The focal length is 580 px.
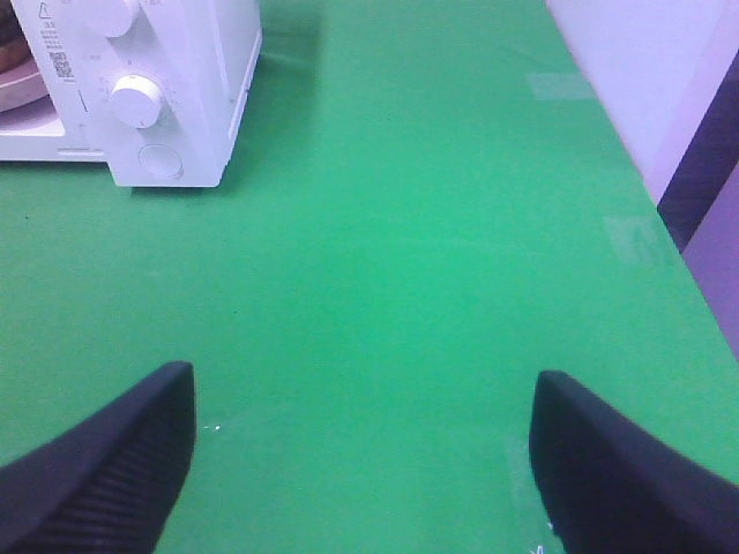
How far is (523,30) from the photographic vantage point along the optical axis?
29.13 inches

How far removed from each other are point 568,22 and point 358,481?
629 millimetres

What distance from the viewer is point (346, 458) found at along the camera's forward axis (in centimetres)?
35.9

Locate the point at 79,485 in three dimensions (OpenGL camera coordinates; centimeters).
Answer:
(-3.4, -2.7, -6.8)

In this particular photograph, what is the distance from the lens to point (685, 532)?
0.08m

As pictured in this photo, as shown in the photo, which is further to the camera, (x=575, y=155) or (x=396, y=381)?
(x=575, y=155)

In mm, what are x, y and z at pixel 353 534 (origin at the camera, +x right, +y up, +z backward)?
(-9, -158, -330)

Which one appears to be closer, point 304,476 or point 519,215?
point 304,476

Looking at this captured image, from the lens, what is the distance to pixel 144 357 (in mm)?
410

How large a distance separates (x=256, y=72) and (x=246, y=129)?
11.4 centimetres

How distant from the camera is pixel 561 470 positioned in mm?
111

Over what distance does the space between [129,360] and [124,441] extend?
0.36 meters

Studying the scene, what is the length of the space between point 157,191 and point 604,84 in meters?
0.49

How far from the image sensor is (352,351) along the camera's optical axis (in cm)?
41.3

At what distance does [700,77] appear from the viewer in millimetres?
494

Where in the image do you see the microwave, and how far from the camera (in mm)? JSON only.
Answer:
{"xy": [185, 68], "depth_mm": 430}

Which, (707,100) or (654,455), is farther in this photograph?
(707,100)

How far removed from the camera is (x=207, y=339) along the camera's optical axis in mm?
419
